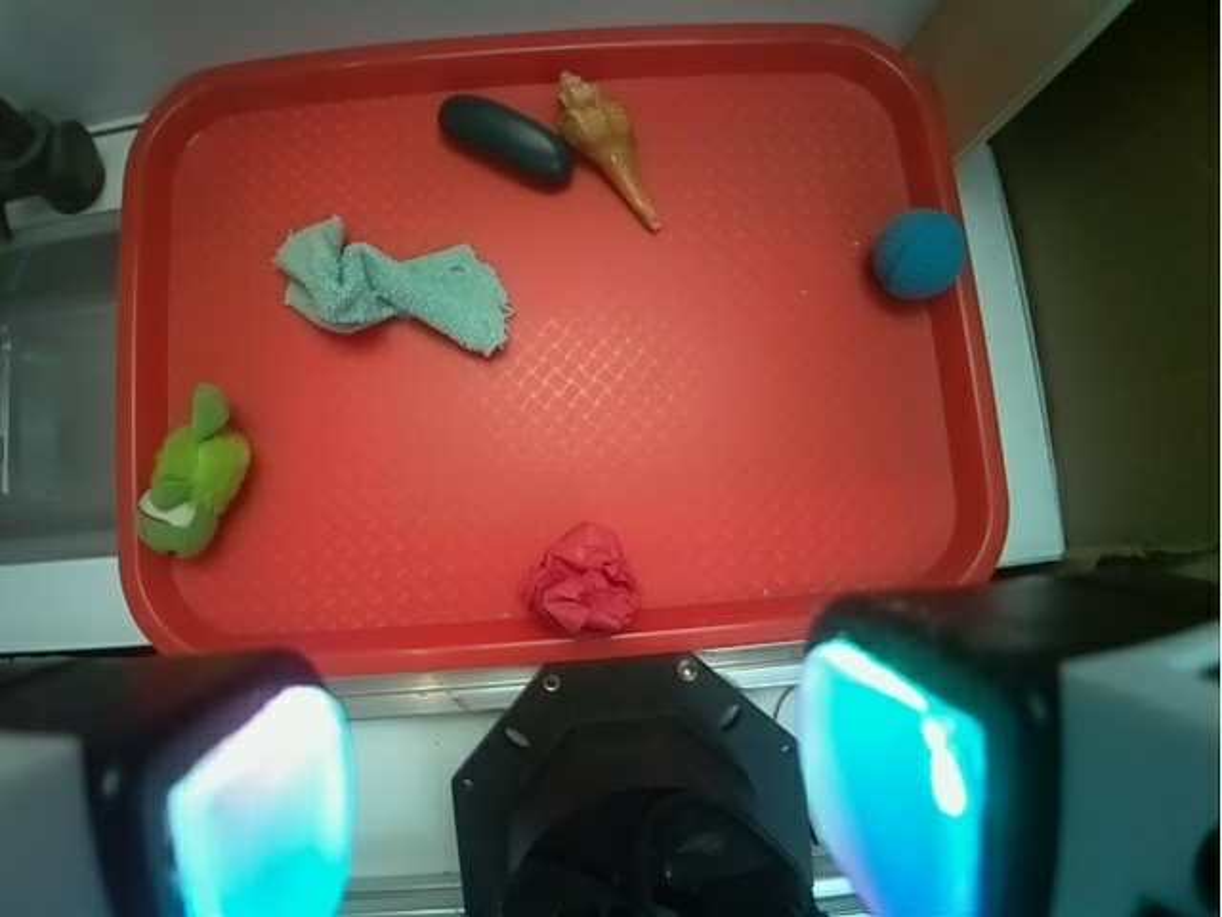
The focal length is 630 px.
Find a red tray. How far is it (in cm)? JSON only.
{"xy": [711, 390], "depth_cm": 29.3}
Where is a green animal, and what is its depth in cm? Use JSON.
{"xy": [205, 457], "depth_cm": 25.5}
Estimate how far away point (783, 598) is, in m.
0.283
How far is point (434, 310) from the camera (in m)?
0.271
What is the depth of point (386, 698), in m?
0.274
